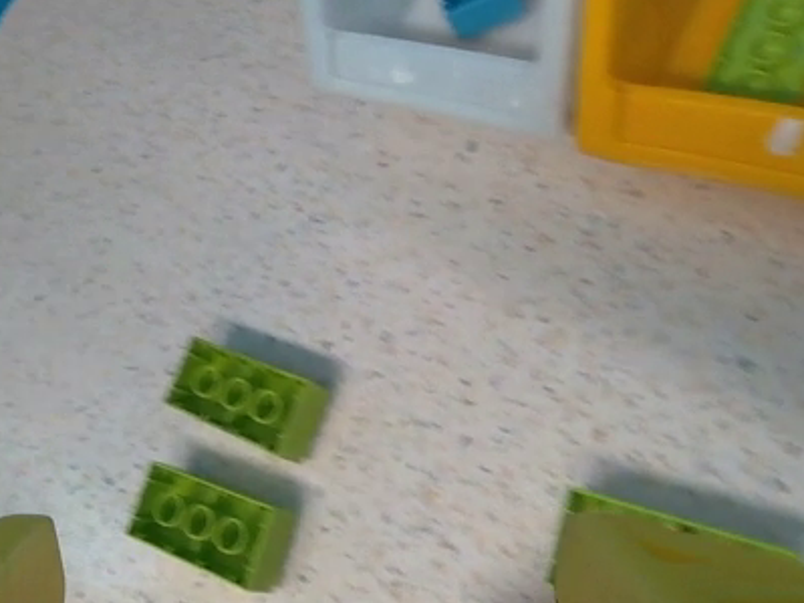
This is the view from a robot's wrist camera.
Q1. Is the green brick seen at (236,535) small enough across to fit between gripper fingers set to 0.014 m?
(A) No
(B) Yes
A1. A

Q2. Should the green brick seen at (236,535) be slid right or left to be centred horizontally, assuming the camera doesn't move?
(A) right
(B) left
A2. A

